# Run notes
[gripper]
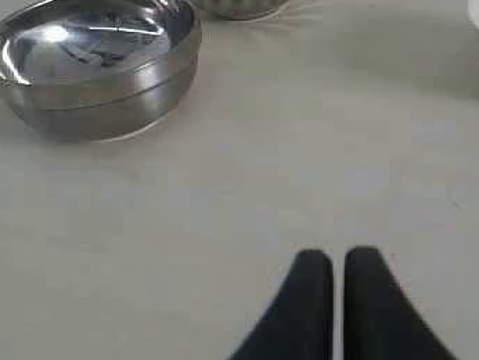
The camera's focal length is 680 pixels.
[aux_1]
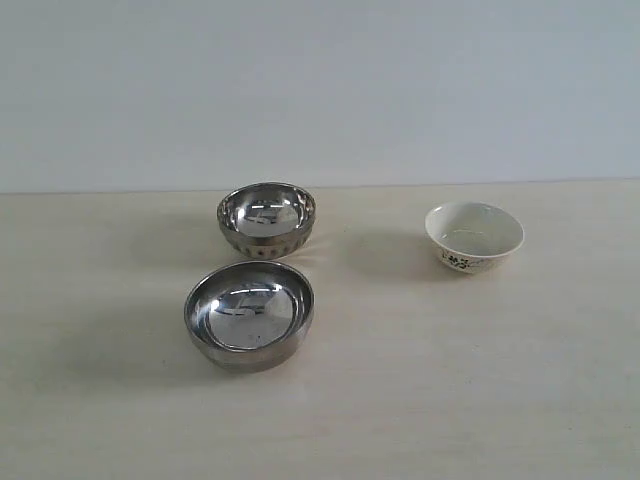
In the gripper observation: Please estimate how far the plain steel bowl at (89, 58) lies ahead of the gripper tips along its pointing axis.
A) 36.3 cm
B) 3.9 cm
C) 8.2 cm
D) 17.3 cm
A) 36.3 cm
